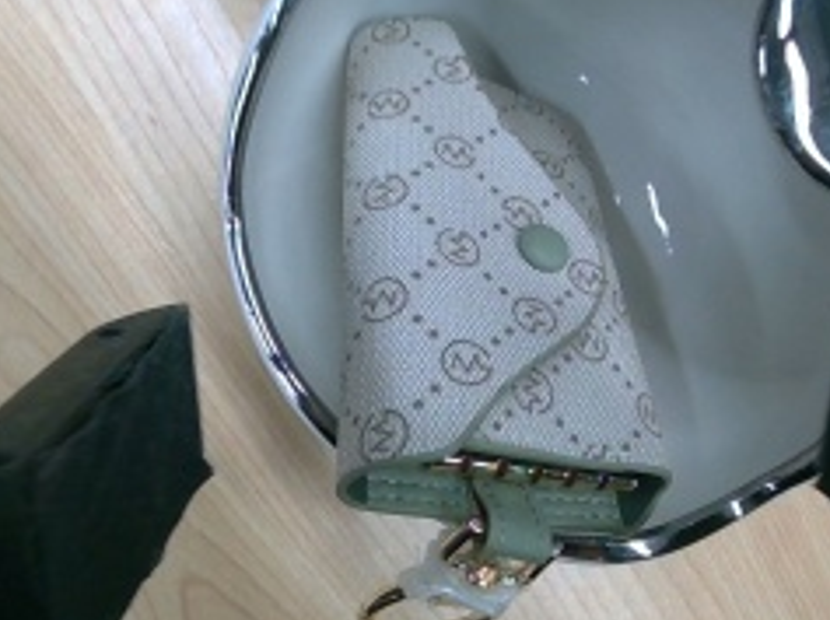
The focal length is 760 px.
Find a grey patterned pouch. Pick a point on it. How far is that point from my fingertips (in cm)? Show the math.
Where the fingertips would meet: at (503, 338), depth ≈ 11.2 cm
Grey patterned pouch: at (499, 439), depth ≈ 12.3 cm
Forward = object depth - fingertip depth = 12.3 - 11.2 = 1.1 cm
Right of the fingertips ≈ 0.0 cm
Down from the fingertips ≈ 1.7 cm
Total distance = √(forward² + right² + down²) = √(1.1² + 0.0² + 1.7²) = 2.0 cm
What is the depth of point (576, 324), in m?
0.135
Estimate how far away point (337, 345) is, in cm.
14.7
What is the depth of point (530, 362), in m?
0.126
